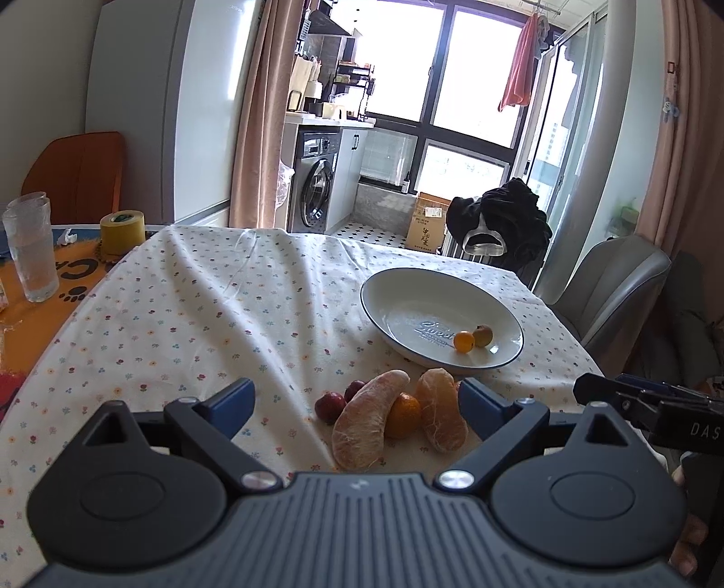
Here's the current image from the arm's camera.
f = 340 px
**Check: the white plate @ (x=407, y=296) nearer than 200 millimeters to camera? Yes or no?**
No.

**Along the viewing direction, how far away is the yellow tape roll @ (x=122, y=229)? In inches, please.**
16.5 inches.

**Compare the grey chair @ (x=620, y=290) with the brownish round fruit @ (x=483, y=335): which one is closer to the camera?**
The brownish round fruit.

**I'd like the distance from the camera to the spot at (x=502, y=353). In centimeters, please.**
35.9 centimeters.

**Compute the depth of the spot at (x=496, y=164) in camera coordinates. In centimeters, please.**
255.7 centimeters.

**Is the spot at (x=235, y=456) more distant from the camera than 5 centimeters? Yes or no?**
Yes.

